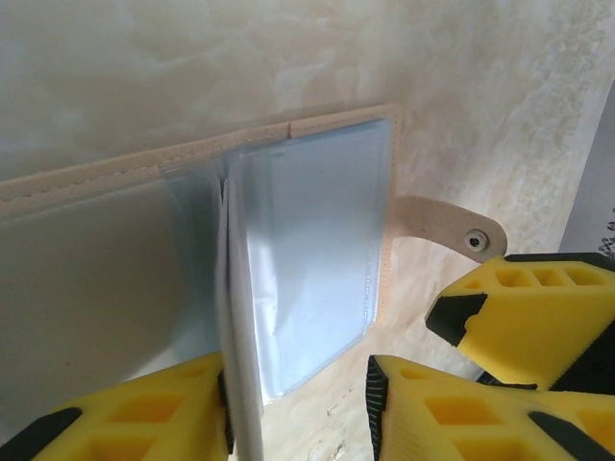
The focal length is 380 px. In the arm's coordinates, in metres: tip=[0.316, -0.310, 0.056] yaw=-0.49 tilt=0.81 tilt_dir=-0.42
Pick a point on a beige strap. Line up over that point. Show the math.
Beige strap: pixel (464, 230)
Where the gripper would land: (237, 324)
Offset right in the picture ≈ 0.091 m
Offset up in the picture ≈ 0.010 m
Picture right, in the arm's axes = (cos(yaw), sin(yaw)) = (cos(-0.49), sin(-0.49)) = (0.882, -0.471)
Picture up, in the arm's axes = (-sin(yaw), cos(yaw)) = (0.471, 0.882)
Move = offset right * picture right + offset up * picture up = 0.091 * (0.882, -0.471) + 0.010 * (0.471, 0.882) = (0.085, -0.034) m
Target = tip + move = (0.316, -0.310) + (0.085, -0.034) = (0.401, -0.344) m
Length of the move = sqrt(0.085^2 + (-0.034)^2) = 0.092 m
Lined up to begin with (within 0.02 m)? 0.092 >= 0.02, so no
